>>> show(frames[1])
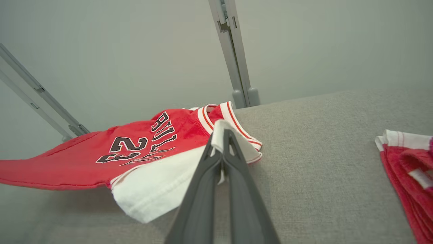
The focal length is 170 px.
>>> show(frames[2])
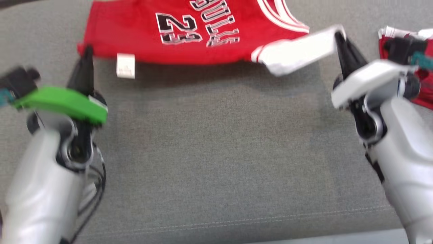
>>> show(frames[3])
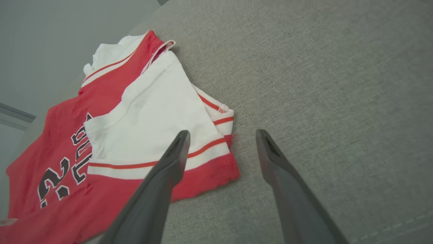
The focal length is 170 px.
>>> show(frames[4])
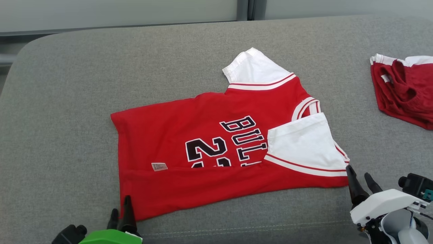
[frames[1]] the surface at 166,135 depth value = 33.7 centimeters
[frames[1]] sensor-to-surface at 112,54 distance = 67.8 centimeters
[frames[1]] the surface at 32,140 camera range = 74.2 centimeters
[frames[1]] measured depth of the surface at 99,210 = 26.4 centimeters
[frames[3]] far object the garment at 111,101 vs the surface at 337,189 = The garment at 111,101
